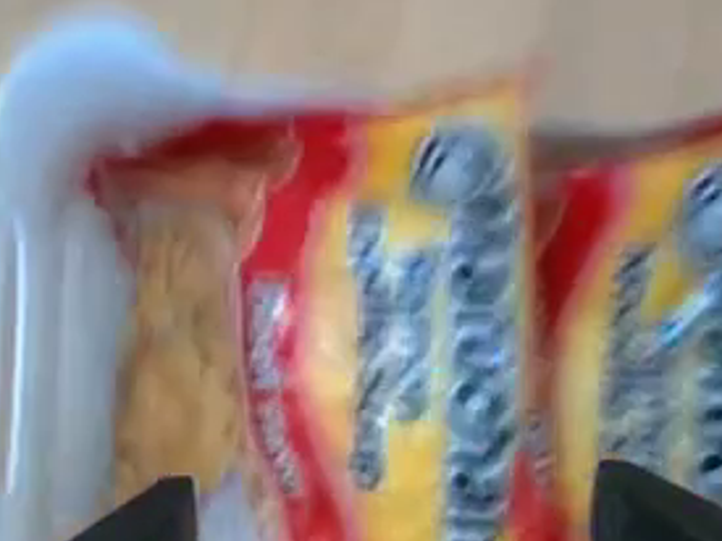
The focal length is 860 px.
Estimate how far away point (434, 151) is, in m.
0.187
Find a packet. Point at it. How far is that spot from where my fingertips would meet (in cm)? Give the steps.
Where the fingertips would meet: at (382, 525), depth ~ 10.9 cm
Packet: at (332, 376), depth ~ 19.0 cm
Ahead = object depth - fingertip depth = 19.0 - 10.9 = 8.1 cm
Right of the fingertips ~ -0.3 cm
Down from the fingertips ~ -1.9 cm
Straight-line distance = sqrt(ahead**2 + right**2 + down**2) = sqrt(8.1**2 + (-0.3)**2 + (-1.9)**2) = 8.3 cm
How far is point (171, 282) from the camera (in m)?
0.209
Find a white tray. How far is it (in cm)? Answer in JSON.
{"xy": [98, 90], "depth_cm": 24.1}
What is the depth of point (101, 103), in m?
0.241
